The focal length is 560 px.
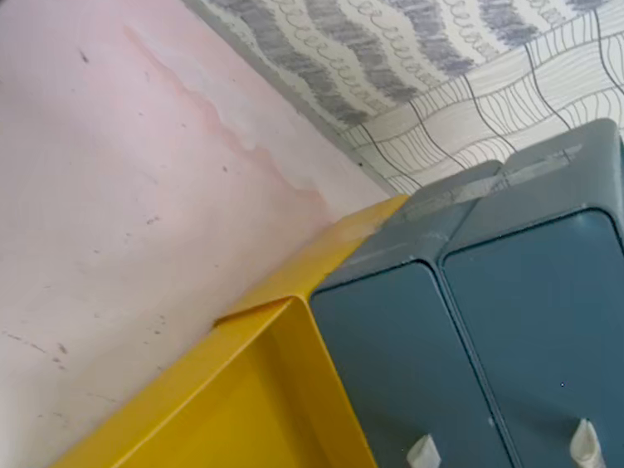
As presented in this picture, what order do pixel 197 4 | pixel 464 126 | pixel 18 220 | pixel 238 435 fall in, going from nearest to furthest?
1. pixel 18 220
2. pixel 238 435
3. pixel 197 4
4. pixel 464 126

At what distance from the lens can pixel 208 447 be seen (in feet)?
1.03

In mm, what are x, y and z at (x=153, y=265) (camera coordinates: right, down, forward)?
(-96, 18, 325)

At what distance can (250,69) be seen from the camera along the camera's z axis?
1.556 ft

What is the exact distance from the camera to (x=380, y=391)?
0.30m

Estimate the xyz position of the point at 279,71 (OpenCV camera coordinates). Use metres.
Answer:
(-0.034, -0.146, 0.535)

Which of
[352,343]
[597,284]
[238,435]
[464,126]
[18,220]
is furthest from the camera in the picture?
[464,126]

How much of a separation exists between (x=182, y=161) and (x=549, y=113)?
396 mm

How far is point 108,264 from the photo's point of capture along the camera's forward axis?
29.9cm

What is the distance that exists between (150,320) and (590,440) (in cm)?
22.4

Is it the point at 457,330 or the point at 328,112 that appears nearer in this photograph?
the point at 457,330

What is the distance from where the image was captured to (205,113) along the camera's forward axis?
406mm

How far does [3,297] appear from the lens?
24.6cm

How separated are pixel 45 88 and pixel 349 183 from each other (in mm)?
328

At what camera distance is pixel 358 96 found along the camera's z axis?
0.56m

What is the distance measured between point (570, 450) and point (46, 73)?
31.4 centimetres

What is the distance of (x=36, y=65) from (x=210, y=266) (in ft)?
0.50

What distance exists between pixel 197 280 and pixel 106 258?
67 mm

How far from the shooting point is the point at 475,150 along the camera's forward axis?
63.6 cm

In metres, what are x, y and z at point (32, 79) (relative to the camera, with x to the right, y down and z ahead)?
(-0.152, -0.078, 0.292)

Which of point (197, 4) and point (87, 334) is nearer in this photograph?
point (87, 334)

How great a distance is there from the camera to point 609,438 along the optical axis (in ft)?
0.85

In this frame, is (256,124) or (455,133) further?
(455,133)
